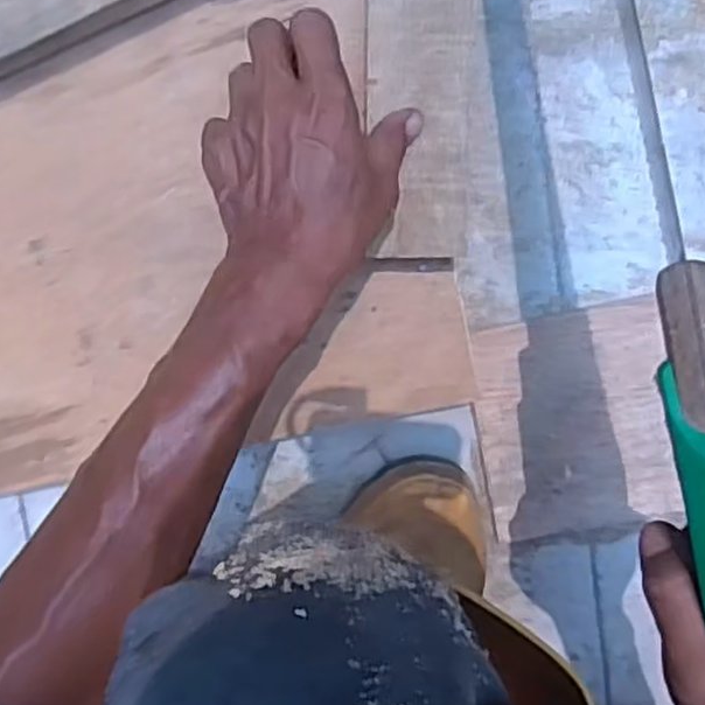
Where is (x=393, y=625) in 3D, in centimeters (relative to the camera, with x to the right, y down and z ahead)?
(1.0, 6.7, 20.8)

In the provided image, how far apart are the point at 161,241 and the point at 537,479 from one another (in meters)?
0.299

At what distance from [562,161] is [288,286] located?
0.859 ft

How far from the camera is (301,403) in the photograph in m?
0.495

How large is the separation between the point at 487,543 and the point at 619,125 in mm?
293

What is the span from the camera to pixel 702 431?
29.5 cm

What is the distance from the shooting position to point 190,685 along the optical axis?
20.0 centimetres

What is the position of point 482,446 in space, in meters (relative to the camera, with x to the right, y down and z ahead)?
(0.087, 0.062, 0.562)

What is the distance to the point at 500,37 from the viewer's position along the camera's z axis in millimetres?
512

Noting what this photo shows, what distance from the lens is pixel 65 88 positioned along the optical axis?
0.458 m

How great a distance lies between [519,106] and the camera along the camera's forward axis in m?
0.523

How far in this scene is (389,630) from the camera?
20.6cm

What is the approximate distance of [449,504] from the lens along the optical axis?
1.746 feet

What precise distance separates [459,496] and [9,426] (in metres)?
0.291

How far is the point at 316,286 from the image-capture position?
0.356m

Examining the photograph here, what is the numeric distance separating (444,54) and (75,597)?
12.46 inches

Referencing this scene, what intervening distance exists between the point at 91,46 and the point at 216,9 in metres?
0.076

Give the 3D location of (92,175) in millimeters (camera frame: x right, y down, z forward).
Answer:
(-156, -107, 468)
